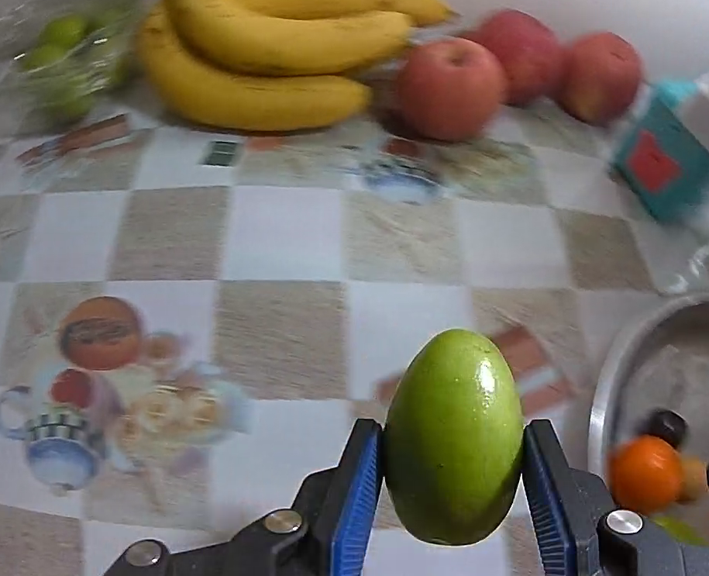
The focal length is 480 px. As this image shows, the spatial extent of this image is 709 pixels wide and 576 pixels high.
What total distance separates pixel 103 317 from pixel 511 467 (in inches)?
8.48

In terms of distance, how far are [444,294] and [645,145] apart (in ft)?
0.638

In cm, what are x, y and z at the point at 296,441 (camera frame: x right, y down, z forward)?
(-2.8, 6.9, 20.8)

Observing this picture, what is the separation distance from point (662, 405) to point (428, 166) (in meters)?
0.206

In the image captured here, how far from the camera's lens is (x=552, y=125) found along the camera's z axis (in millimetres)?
338

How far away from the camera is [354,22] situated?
266mm

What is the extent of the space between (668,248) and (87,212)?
39.0 centimetres

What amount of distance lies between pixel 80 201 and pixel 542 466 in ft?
0.941

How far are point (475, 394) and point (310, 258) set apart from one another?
16.5 cm

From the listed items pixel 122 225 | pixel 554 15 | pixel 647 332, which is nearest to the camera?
pixel 647 332

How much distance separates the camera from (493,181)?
0.295 metres

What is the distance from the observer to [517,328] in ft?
0.800

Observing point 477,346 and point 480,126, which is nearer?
point 477,346

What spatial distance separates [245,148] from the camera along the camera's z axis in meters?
0.289

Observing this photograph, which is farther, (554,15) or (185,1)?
(554,15)

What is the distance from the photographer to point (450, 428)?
0.319 ft

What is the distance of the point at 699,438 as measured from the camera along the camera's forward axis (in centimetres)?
21.8

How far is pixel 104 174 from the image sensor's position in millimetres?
270

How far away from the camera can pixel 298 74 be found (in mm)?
278

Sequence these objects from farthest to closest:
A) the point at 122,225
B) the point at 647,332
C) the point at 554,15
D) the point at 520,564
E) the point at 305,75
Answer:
the point at 554,15 > the point at 305,75 > the point at 122,225 > the point at 647,332 > the point at 520,564

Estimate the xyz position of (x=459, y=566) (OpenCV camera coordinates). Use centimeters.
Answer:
(4.2, 12.5, 18.4)

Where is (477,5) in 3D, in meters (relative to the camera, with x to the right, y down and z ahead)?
(0.093, -0.243, 0.345)

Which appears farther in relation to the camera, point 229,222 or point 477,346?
point 229,222
